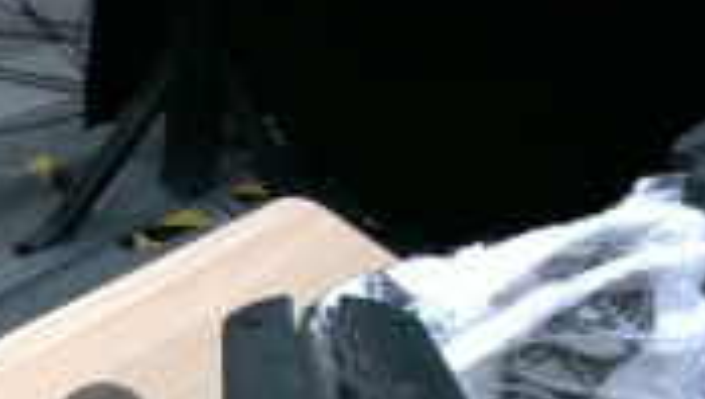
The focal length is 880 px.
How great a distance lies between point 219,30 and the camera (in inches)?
55.76

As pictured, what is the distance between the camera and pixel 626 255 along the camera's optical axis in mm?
130

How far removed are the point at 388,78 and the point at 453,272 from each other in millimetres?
1244

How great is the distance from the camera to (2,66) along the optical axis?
1.84 metres

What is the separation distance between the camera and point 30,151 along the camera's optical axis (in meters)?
1.64

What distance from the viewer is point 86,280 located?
1410mm

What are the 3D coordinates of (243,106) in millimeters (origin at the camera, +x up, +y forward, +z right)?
(154, 1490, -186)

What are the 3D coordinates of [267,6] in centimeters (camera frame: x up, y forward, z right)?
(30.9, 145.0, -14.1)

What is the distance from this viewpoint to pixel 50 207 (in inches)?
60.18

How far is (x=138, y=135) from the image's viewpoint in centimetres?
145.9

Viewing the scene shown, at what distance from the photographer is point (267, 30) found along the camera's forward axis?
4.822 ft

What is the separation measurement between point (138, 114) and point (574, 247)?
1388 mm

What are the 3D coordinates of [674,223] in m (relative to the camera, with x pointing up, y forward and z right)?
(-0.004, 0.138, 0.048)

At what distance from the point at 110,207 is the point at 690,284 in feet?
4.92

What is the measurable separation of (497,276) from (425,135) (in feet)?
4.03

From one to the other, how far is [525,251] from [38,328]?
439 mm

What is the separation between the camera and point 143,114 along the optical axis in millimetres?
1455

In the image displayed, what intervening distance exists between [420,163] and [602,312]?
1.24 metres
